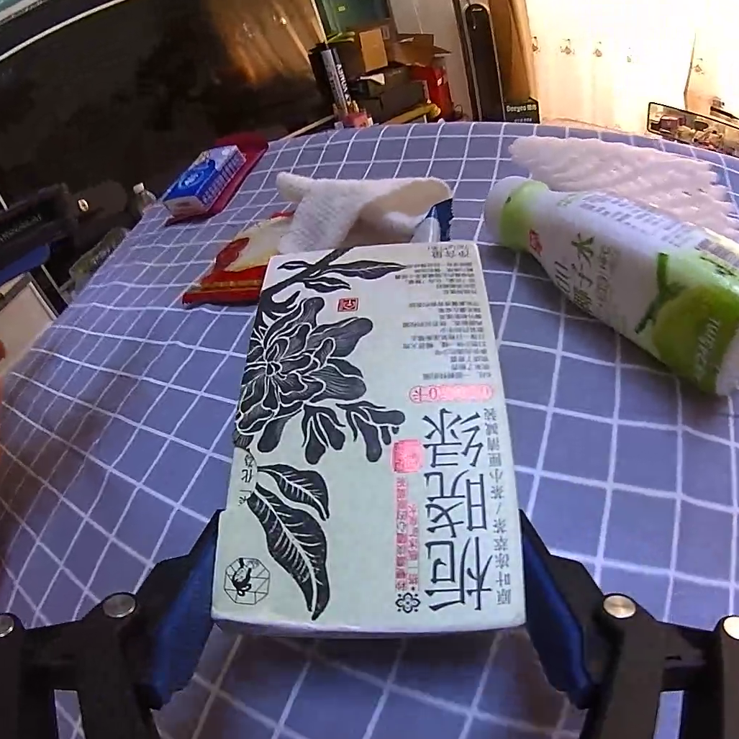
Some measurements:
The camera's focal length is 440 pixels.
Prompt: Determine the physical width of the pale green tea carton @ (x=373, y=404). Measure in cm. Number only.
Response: 6.8

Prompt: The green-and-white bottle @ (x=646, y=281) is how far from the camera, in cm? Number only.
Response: 13.1

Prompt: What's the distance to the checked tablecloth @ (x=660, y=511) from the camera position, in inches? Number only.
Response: 4.7

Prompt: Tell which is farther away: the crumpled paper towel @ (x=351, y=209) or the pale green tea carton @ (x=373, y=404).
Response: crumpled paper towel

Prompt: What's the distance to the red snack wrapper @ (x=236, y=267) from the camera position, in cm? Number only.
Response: 23.9

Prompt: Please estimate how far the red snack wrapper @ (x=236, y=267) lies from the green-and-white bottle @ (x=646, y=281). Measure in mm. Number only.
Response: 209

